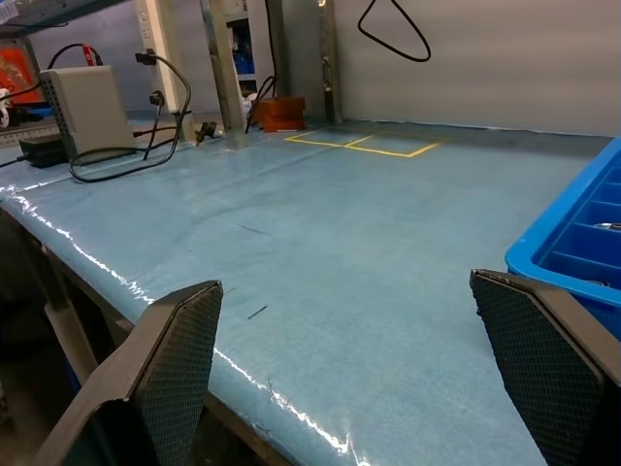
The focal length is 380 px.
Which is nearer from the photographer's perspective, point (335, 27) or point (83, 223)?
point (83, 223)

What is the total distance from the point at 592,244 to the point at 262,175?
1.422 feet

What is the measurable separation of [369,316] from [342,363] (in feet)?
0.16

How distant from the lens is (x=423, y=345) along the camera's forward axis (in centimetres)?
23.8

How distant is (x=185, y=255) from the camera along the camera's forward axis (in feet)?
1.23

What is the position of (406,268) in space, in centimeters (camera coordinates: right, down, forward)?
(7.9, 2.7, 32.0)

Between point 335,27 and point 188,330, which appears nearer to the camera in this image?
point 188,330

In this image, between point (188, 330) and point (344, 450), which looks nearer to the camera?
point (188, 330)

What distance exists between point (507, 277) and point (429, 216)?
1.077 feet

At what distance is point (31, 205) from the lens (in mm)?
566

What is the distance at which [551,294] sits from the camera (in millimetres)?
79

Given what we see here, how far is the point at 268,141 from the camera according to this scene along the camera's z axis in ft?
2.64

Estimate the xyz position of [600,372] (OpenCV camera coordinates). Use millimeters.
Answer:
(47, 22, 62)

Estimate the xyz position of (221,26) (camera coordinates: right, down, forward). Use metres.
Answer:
(-0.163, -0.382, 0.692)

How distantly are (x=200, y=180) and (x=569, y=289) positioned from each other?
0.52 metres

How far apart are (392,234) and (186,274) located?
0.650 ft

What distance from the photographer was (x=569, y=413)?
0.224 ft

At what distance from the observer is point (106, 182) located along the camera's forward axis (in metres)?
0.64

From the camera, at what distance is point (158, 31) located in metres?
0.77

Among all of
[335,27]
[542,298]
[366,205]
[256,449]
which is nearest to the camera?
[542,298]

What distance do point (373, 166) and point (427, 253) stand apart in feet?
0.92

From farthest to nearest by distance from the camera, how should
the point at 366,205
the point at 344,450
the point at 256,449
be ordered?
the point at 366,205 → the point at 256,449 → the point at 344,450

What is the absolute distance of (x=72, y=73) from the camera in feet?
2.41
